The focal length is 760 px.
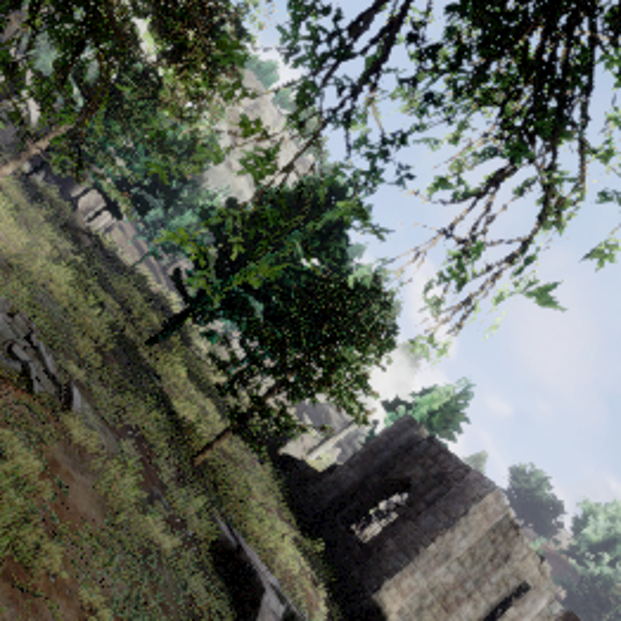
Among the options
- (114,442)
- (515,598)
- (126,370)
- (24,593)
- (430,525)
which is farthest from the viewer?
(515,598)

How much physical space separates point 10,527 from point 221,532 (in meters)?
7.95

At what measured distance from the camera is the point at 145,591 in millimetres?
12438

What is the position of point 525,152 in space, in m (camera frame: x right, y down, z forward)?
(0.55, -0.42, 2.04)

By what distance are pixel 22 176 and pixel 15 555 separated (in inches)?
1175

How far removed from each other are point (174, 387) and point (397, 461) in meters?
10.0

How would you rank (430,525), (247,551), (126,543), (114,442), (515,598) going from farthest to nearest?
(515,598)
(430,525)
(247,551)
(114,442)
(126,543)

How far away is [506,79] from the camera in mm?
2288

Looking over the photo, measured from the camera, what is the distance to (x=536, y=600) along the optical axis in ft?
99.9

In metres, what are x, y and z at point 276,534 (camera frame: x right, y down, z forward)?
(-1.16, 6.76, 23.43)

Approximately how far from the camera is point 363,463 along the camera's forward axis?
31673 mm

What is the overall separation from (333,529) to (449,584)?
15.1ft

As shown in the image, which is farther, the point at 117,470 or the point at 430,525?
the point at 430,525

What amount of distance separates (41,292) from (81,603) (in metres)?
10.7

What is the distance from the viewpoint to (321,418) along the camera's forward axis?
229ft

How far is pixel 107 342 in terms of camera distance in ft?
74.8

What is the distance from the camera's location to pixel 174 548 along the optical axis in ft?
49.5

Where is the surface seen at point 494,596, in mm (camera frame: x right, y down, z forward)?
(6687, 10636, 29931)

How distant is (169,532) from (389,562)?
48.3 ft

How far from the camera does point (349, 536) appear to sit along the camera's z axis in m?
29.6

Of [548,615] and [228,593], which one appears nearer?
[228,593]

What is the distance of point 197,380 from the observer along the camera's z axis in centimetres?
3378

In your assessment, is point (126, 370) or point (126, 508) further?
point (126, 370)
